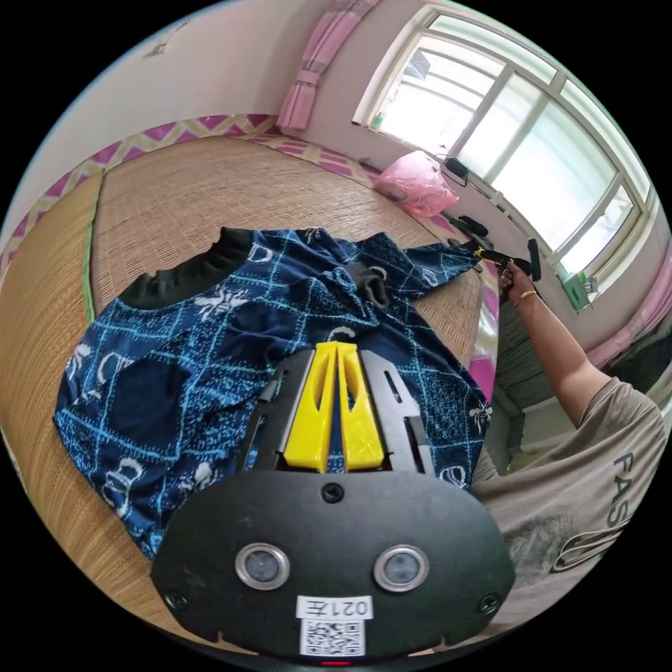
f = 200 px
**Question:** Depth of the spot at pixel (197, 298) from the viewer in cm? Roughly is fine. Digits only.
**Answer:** 23

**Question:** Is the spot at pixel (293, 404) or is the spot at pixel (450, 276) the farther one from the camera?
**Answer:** spot at pixel (450, 276)

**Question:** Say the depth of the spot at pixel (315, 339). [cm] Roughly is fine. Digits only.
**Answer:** 26

